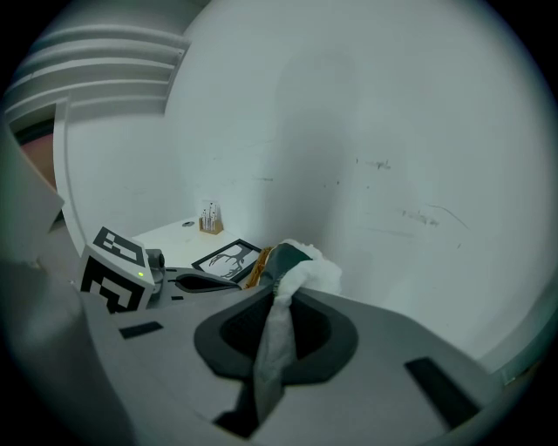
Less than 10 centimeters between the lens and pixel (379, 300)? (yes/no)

no

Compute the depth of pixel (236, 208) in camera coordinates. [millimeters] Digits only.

467

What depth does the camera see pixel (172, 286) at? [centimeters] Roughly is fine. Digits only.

12

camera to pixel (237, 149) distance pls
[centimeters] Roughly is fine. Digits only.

38

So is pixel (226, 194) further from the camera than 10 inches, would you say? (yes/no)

yes

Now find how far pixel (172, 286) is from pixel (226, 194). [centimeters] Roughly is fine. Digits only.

41

